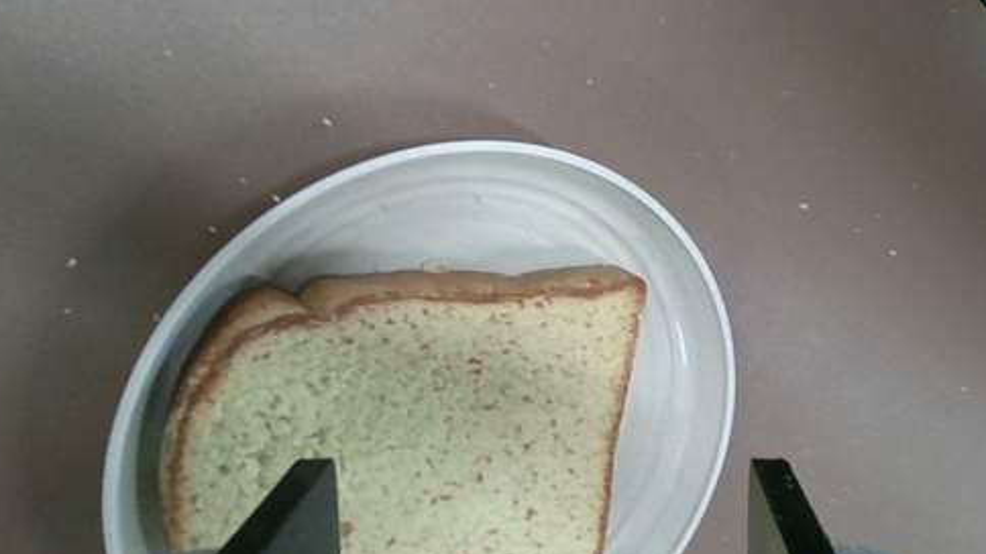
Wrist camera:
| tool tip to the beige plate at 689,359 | 0.14 meters. |
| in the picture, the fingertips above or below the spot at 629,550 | Above. |
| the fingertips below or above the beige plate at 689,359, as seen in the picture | Below. |
